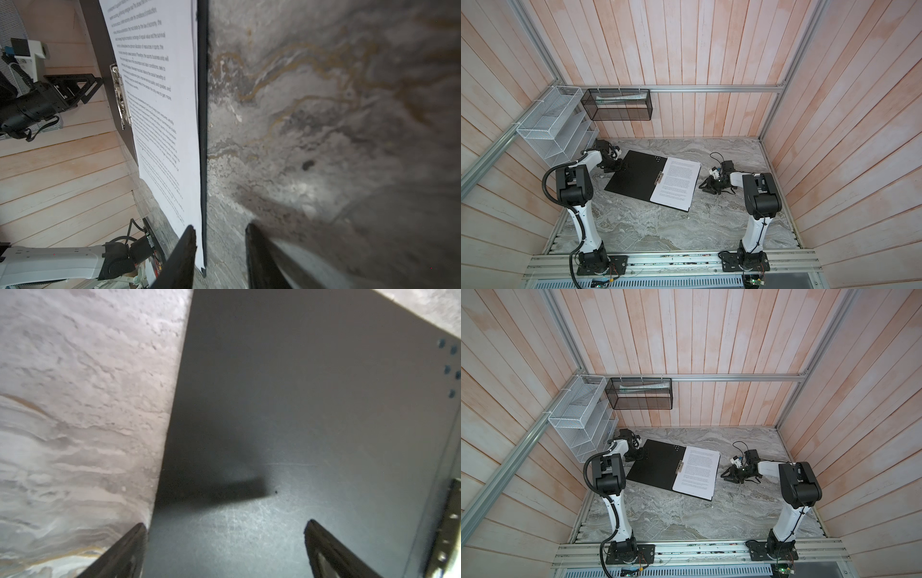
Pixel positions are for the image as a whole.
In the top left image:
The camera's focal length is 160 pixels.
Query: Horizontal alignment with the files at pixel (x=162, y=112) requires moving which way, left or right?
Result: left
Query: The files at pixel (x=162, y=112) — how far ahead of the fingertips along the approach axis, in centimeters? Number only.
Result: 8.0
